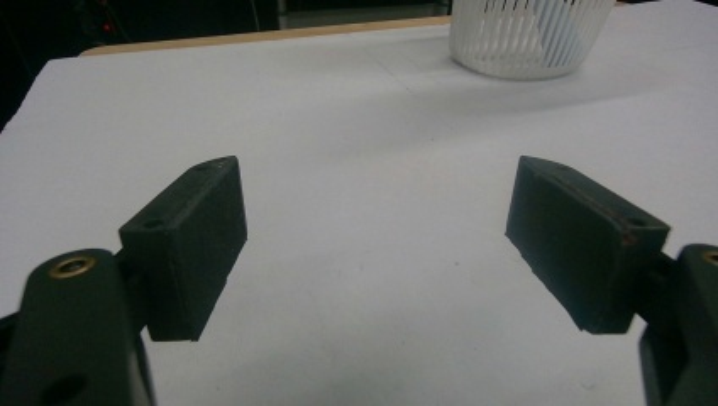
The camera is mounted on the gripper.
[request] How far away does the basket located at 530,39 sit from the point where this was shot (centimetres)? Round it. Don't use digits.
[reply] twenty-nine centimetres
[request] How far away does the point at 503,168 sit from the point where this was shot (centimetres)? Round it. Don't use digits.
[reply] twenty-two centimetres
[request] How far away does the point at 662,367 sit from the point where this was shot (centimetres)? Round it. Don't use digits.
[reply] six centimetres
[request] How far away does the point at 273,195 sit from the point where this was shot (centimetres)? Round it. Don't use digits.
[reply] nineteen centimetres
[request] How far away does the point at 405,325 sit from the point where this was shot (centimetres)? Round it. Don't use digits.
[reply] fourteen centimetres
